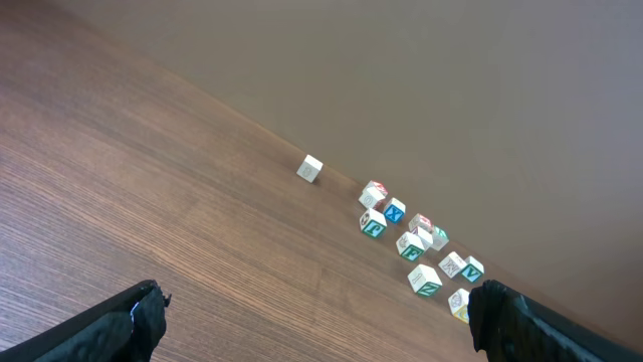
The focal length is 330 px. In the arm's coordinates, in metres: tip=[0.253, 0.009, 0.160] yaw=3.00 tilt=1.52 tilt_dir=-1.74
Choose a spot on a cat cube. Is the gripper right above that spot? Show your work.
Cat cube: at (308, 170)
Spot straight below the gripper: below the picture
Gap right in the picture ≈ 0.070 m
Gap up in the picture ≈ 0.410 m
Picture right, in the arm's axes = (cos(yaw), sin(yaw)) = (cos(3.00), sin(3.00)) = (-0.990, 0.141)
Picture up, in the arm's axes = (-sin(yaw), cos(yaw)) = (-0.141, -0.990)
Move = gap right × picture right + gap up × picture up = 0.070 × (-0.990, 0.141) + 0.410 × (-0.141, -0.990) = (-0.127, -0.396) m
New position = tip + move = (0.253, 0.009) + (-0.127, -0.396) = (0.126, -0.387) m
Length of the move = √((-0.127)² + (-0.396)²) = 0.416 m
Lined up (within 0.02 m)? 0.416 ≥ 0.02, so no
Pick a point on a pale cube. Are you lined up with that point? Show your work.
Pale cube: at (458, 300)
Spot straight below the gripper: below the picture
Gap right in the picture ≈ 0.327 m
Gap up in the picture ≈ 0.259 m
Picture right, in the arm's axes = (cos(yaw), sin(yaw)) = (cos(3.00), sin(3.00)) = (-0.990, 0.141)
Picture up, in the arm's axes = (-sin(yaw), cos(yaw)) = (-0.141, -0.990)
Move = gap right × picture right + gap up × picture up = 0.327 × (-0.990, 0.141) + 0.259 × (-0.141, -0.990) = (-0.360, -0.210) m
New position = tip + move = (0.253, 0.009) + (-0.360, -0.210) = (-0.107, -0.201) m
Length of the move = √((-0.360)² + (-0.210)²) = 0.417 m
Lined up (within 0.02 m)? 0.417 ≥ 0.02, so no
